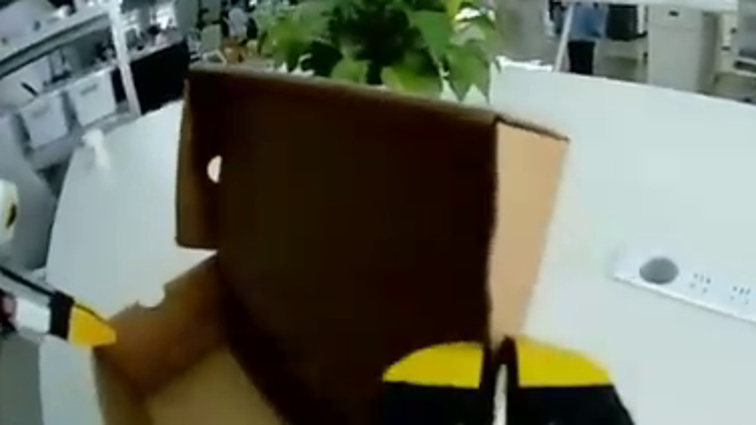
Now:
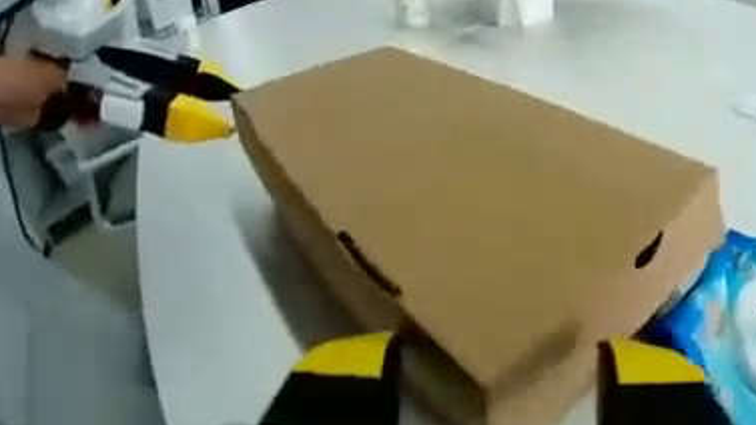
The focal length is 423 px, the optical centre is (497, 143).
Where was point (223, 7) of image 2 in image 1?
[142, 106]
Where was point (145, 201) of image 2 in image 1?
[46, 370]
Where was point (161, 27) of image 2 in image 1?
[85, 123]
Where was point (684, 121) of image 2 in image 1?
[539, 302]
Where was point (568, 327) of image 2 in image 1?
out of view
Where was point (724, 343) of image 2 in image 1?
out of view
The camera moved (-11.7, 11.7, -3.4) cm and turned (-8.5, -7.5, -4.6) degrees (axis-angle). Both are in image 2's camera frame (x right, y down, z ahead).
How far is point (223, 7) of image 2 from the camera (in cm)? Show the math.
In image 1: (142, 106)
Lens distortion: too large to triangulate
Depth ~ 213.5 cm
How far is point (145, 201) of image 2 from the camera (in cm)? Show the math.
In image 1: (46, 370)
Lens distortion: too large to triangulate
Depth ~ 33.7 cm
